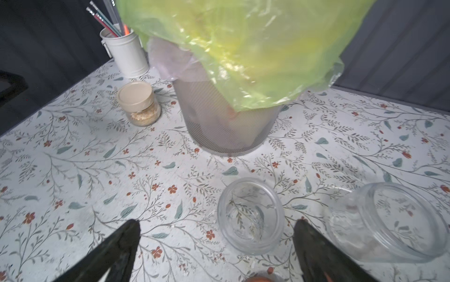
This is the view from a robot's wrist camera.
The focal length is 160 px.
Which side of the cream lid do I nudge, left or right, so it ends up farther from the middle of the image?
[1] right
[2] left
1
Right or left: which direction should I push the cream lid to widen its gap from the photo's centre line?
[1] left
[2] right
1
